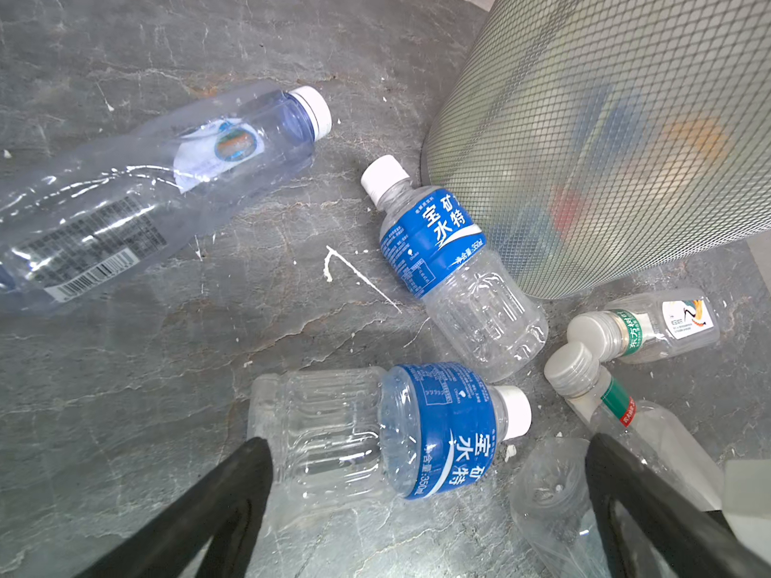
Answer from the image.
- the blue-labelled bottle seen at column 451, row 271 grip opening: 5.9 cm
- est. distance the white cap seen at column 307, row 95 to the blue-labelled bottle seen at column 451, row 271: 14.7 cm
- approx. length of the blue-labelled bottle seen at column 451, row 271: 16.0 cm
